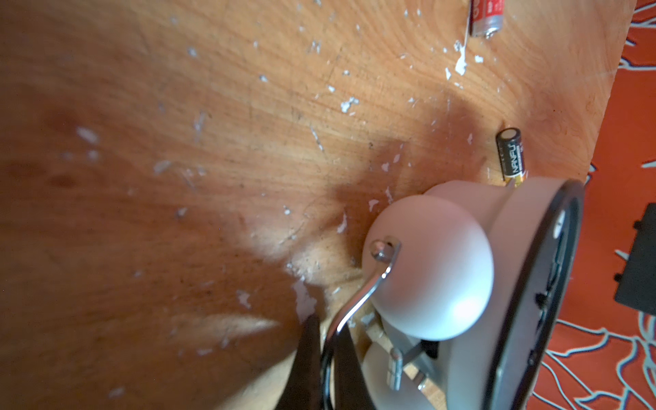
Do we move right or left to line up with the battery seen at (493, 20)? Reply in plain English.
The battery seen at (493, 20) is positioned to the gripper's right.

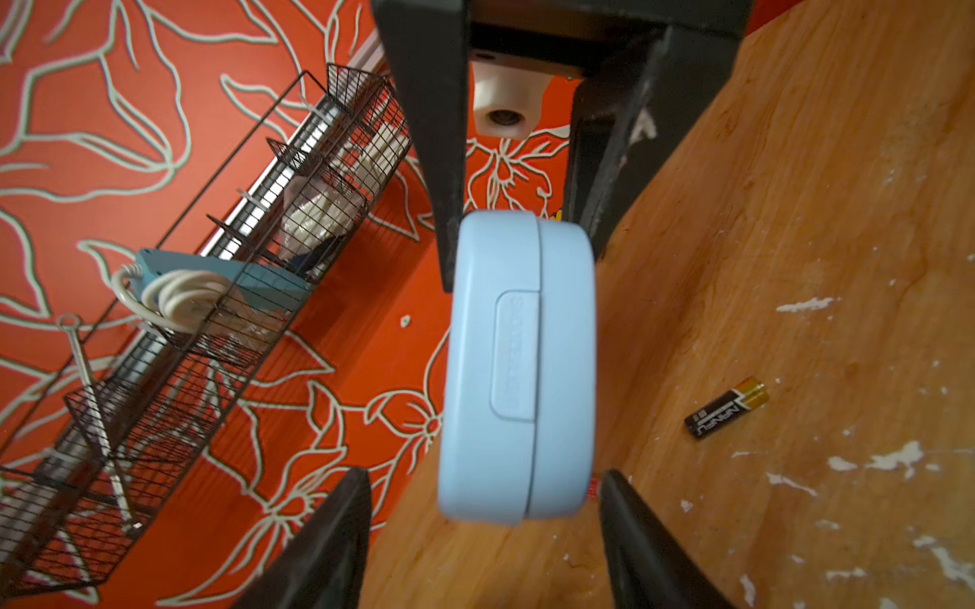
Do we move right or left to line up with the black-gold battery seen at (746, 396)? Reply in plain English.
The black-gold battery seen at (746, 396) is positioned to the gripper's right.

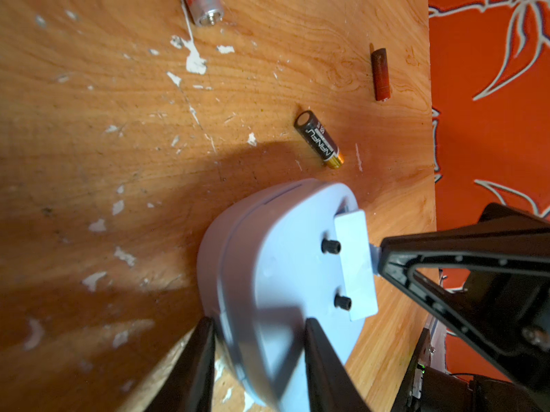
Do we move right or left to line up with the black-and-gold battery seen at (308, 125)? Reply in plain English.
The black-and-gold battery seen at (308, 125) is positioned to the gripper's right.

